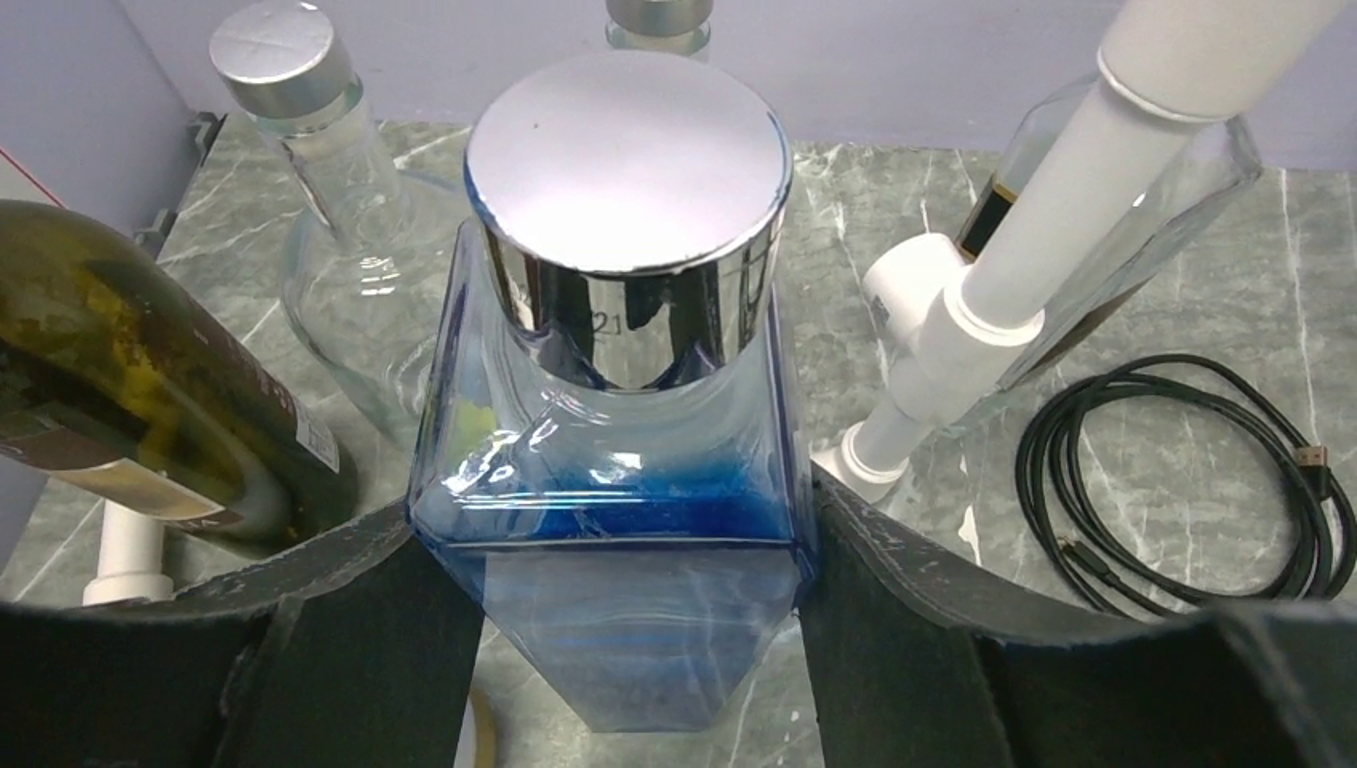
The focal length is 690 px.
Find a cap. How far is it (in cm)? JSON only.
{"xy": [629, 167], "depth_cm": 7.8}
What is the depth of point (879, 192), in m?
0.483
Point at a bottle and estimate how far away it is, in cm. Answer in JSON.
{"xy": [152, 416], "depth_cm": 23.1}
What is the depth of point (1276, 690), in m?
0.033
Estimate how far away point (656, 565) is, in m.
0.098
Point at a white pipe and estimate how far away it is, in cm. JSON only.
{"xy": [128, 580], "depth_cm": 32.1}
